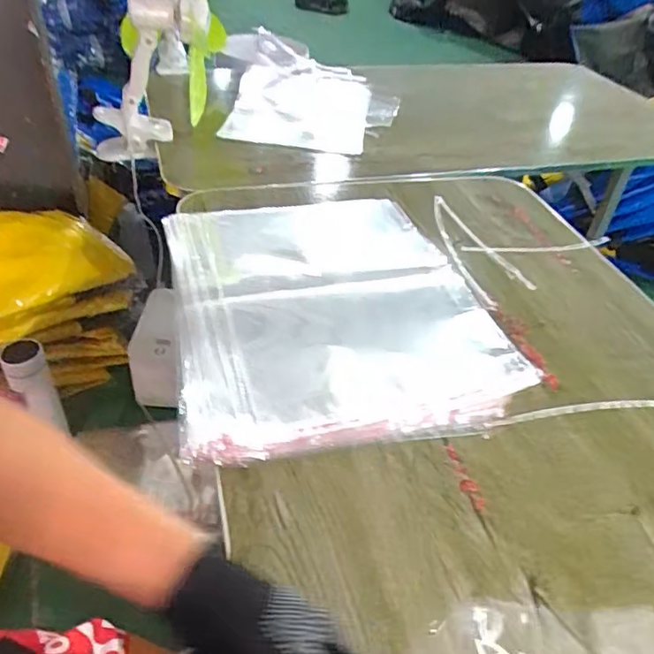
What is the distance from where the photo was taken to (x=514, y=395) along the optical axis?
590 mm

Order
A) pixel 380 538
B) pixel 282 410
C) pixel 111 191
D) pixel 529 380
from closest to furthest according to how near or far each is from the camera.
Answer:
pixel 380 538 → pixel 282 410 → pixel 529 380 → pixel 111 191

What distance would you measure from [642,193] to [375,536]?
1401mm

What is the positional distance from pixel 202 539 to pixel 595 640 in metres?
0.301

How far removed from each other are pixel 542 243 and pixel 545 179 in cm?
85.0

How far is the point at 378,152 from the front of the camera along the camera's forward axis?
1.059m

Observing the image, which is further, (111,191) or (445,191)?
(111,191)

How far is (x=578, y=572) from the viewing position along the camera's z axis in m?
0.455

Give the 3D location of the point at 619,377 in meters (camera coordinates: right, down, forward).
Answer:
(0.331, 0.058, 0.638)

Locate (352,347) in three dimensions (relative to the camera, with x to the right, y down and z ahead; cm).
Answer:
(2.7, 2.3, 61.2)

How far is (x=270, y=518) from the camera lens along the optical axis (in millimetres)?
469

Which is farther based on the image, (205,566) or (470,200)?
(470,200)

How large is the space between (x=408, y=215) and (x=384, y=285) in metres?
0.206

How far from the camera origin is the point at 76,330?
103.0 cm

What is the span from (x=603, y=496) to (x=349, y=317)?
12.14 inches

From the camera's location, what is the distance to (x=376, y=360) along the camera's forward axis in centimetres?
59.8

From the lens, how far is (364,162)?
3.294ft

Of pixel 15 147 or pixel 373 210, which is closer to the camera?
pixel 373 210

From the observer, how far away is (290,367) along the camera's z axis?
0.580 meters

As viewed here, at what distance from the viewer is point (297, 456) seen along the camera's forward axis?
51.1cm

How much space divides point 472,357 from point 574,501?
0.177 m

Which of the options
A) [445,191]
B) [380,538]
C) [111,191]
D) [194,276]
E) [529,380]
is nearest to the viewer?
[380,538]

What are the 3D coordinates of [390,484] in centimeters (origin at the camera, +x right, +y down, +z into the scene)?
(5.6, 14.1, 50.3)
